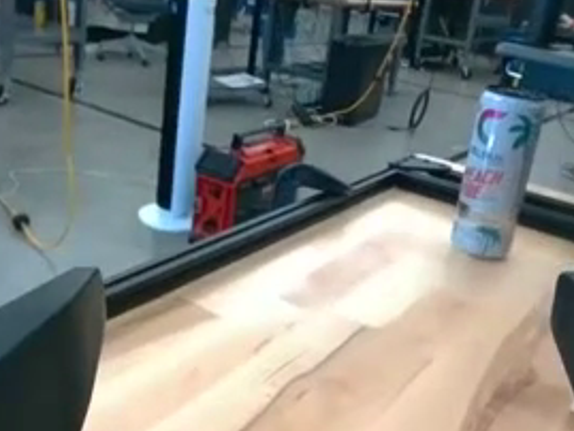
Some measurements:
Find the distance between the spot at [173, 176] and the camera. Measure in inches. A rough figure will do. About 106 inches.
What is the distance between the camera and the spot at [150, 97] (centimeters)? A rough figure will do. About 439 centimeters.
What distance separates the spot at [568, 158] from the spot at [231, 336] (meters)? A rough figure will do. About 3.57 meters.
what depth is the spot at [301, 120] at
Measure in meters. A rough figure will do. About 4.14 meters.
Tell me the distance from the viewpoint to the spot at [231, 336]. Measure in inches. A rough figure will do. About 18 inches.
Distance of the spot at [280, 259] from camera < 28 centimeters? No.
